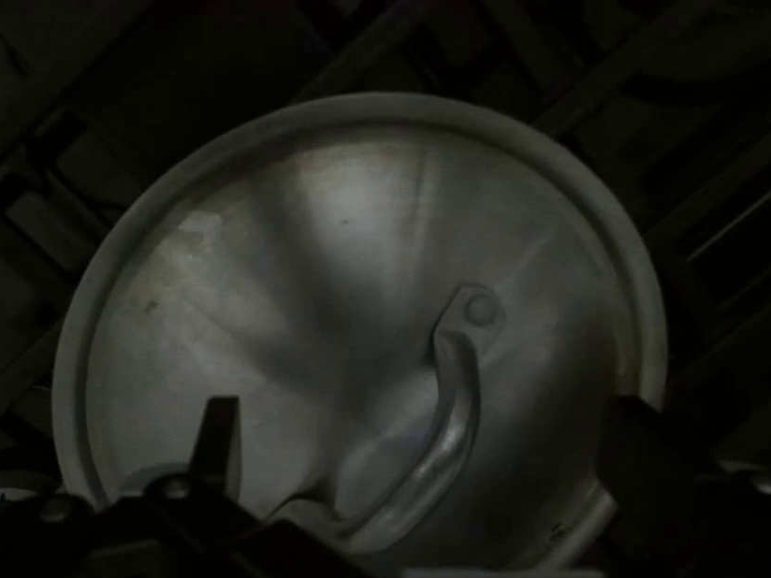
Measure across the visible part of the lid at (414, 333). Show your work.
True size ≈ 17.7 cm
Opposite edges: (90, 264), (662, 386)
Size in pixels = √((662 - 90)² + (386 - 264)²) = 585 px
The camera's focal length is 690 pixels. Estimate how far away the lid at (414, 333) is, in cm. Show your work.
Depth = focal length · true size / size in pixels = 690 · 17.7 / 585 = 20.9 cm
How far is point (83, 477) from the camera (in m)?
0.217
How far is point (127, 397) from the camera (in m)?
0.215
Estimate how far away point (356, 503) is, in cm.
21.9
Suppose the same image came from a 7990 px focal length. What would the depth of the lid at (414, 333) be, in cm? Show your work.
Depth = focal length · true size / size in pixels = 7990 · 17.7 / 585 = 241.7 cm
